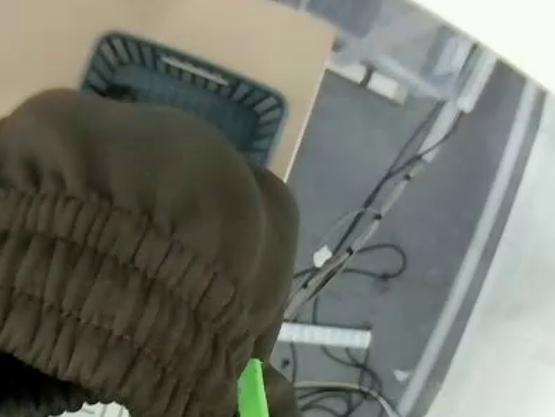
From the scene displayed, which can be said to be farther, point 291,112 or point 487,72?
point 487,72

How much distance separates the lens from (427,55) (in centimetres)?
167.0

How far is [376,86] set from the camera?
1.652 m

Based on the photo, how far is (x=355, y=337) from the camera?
172.1 cm

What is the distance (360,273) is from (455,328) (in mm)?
423

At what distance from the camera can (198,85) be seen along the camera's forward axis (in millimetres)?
598

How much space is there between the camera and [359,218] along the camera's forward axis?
1685 mm

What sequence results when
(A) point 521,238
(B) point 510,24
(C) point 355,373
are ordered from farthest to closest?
(C) point 355,373, (A) point 521,238, (B) point 510,24

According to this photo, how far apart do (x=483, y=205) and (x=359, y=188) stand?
495mm

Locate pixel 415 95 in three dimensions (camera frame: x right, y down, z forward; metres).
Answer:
(0.465, -0.381, 1.660)

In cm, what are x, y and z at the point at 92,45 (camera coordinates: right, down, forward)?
(-23.5, -21.7, 61.9)

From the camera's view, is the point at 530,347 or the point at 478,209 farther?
the point at 478,209

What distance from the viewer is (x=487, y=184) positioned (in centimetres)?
177.4

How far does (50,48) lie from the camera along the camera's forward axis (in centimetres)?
60.9

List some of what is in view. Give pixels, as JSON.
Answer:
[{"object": "bunched waistband", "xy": [91, 272]}]

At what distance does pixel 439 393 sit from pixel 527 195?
77.1cm

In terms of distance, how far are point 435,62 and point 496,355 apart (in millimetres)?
987

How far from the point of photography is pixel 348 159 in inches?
65.46
